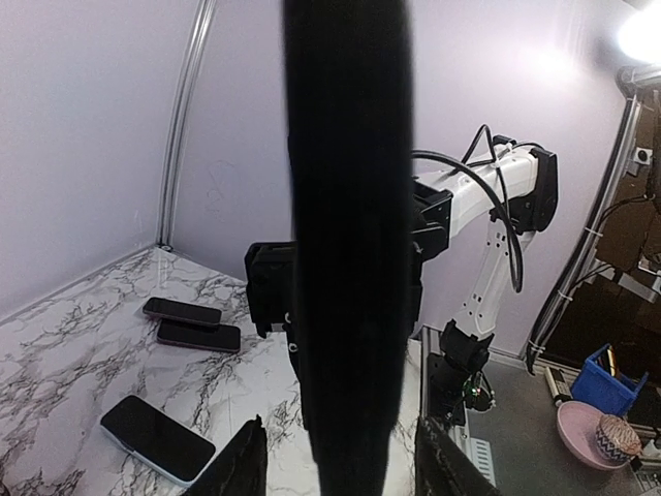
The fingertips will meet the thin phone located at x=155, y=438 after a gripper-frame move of 22.4 centimeters left, 26.2 centimeters down and 15.9 centimeters forward.
